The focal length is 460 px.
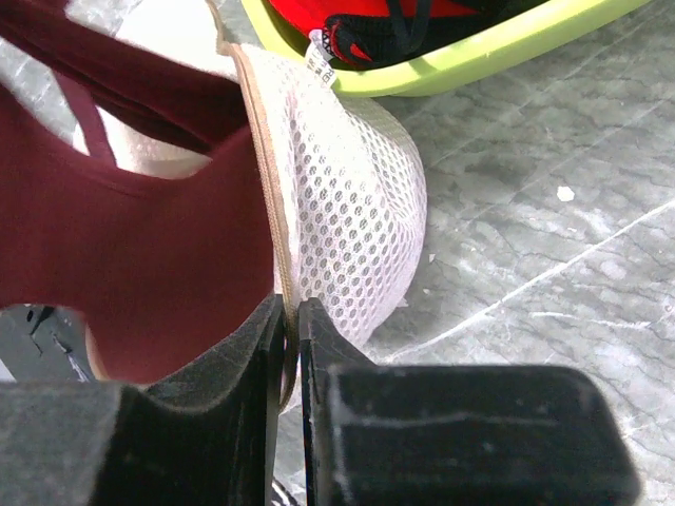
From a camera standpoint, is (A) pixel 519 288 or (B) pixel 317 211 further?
(A) pixel 519 288

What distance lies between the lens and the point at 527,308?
0.733ft

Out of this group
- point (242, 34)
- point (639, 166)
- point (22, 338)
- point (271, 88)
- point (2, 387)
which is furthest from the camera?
point (22, 338)

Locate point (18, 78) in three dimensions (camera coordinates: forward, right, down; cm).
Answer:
(39.4, -29.0, -15.8)

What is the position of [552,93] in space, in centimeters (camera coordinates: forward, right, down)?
(22.3, 10.2, -7.6)

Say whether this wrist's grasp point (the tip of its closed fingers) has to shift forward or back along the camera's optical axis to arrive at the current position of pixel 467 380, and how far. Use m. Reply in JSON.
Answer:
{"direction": "back", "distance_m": 0.114}

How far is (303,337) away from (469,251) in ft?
0.48

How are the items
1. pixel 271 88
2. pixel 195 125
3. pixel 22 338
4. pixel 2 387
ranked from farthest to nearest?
pixel 22 338
pixel 195 125
pixel 271 88
pixel 2 387

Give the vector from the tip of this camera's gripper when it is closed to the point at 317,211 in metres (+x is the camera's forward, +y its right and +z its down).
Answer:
(0.003, 0.008, -0.032)

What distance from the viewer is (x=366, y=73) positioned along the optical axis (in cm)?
17.4

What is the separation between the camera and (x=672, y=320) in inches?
7.93

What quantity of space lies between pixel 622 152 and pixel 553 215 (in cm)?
3.9

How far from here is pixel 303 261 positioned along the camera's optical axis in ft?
0.49

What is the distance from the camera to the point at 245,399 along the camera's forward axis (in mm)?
80

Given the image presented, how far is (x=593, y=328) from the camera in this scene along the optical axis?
0.21 m

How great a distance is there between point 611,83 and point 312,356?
0.20m

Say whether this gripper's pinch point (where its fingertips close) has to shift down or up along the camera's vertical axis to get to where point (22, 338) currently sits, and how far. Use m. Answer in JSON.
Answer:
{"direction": "down", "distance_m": 0.055}

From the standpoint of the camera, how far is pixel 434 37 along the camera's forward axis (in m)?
0.18

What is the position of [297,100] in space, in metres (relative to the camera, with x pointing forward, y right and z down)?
(0.155, -0.014, -0.052)

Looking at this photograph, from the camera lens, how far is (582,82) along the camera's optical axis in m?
0.22

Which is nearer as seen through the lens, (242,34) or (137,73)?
(137,73)

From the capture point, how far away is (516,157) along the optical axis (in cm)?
22.8

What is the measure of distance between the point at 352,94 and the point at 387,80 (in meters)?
0.01

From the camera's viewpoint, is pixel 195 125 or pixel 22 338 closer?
pixel 195 125

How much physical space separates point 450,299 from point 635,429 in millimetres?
95

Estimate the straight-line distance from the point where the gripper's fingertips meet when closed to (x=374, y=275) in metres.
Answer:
0.04

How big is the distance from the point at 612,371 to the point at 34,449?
233 millimetres
